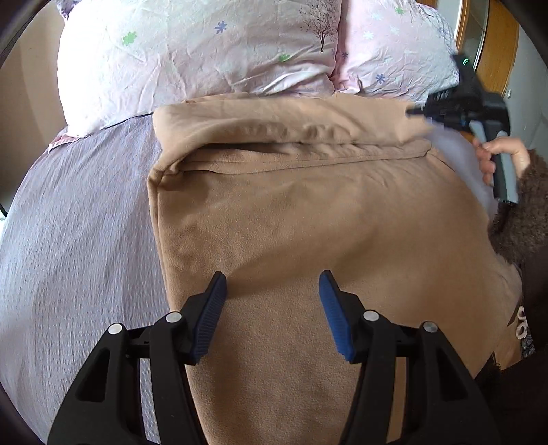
[request] I wonder if point 365,344 is further away from the camera than the tan garment at pixel 308,212.
[reply] No
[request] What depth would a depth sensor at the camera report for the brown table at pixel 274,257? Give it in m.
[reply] No brown table in this image
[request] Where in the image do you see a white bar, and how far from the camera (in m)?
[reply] Not in this picture
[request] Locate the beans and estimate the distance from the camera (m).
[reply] Not in view
